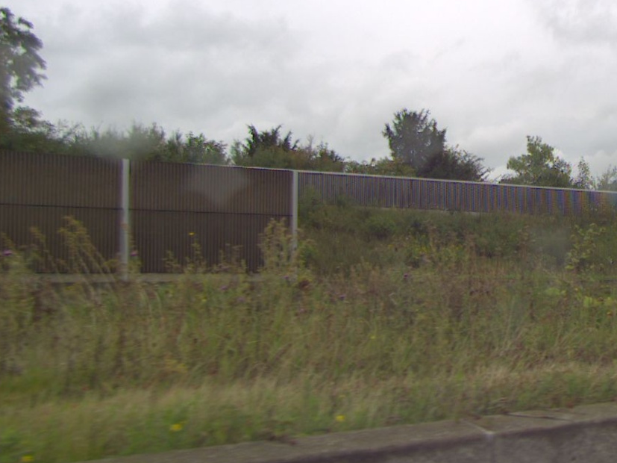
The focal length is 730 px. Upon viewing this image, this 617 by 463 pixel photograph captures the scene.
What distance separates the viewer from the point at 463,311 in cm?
508

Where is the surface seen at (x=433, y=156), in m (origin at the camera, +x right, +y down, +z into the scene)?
(6.47, -3.80, 38.12)

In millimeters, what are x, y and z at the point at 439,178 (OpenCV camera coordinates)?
(6432, -2552, 35743)

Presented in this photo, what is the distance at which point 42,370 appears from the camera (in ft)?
12.5

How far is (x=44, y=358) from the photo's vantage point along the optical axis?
3.99 metres

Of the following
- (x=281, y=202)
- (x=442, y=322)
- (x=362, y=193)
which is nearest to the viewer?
(x=442, y=322)

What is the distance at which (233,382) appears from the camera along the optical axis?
3.57 m

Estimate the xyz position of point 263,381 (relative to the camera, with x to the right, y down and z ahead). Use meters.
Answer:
(-0.19, 0.65, 3.43)

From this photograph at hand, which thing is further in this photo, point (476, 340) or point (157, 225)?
point (157, 225)

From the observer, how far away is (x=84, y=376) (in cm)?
365

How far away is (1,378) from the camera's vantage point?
3.63 meters

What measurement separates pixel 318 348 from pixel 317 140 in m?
34.0

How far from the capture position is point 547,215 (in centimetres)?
3508

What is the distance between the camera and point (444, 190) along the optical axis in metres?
35.8

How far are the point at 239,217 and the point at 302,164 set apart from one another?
13.2 meters

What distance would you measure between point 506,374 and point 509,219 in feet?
107

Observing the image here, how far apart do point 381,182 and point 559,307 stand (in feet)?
96.8

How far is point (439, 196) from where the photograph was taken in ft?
117

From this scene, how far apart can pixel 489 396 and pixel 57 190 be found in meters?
21.0

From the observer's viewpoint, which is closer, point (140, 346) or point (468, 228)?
point (140, 346)

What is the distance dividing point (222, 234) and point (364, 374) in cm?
2017

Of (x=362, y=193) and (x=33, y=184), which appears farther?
(x=362, y=193)

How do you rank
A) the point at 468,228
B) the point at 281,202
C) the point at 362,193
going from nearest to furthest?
the point at 281,202, the point at 468,228, the point at 362,193
